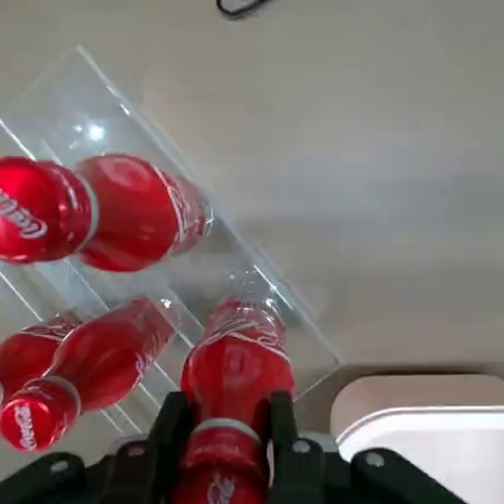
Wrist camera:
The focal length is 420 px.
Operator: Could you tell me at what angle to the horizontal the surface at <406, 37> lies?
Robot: 0°
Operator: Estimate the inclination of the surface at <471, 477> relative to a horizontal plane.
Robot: 0°
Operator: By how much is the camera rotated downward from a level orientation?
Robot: 84°
